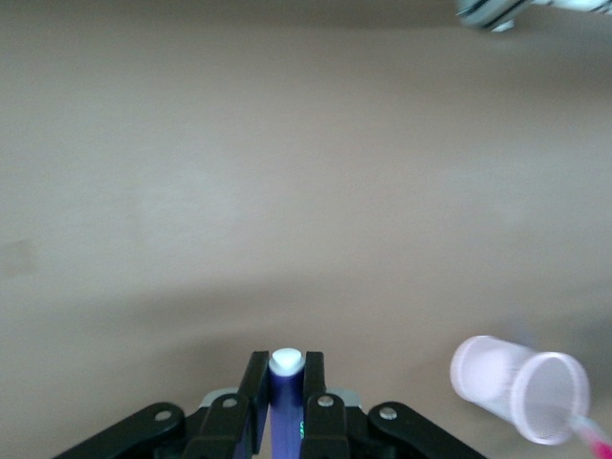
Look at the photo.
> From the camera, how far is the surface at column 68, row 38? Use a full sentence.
The surface at column 68, row 38 has a depth from the camera of 13.2 inches.
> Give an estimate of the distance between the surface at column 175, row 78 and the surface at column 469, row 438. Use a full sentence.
The 3D distance between the surface at column 175, row 78 and the surface at column 469, row 438 comes to 20.7 inches.
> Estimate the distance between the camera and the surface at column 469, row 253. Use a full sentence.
The surface at column 469, row 253 appears at a camera distance of 18.1 inches.
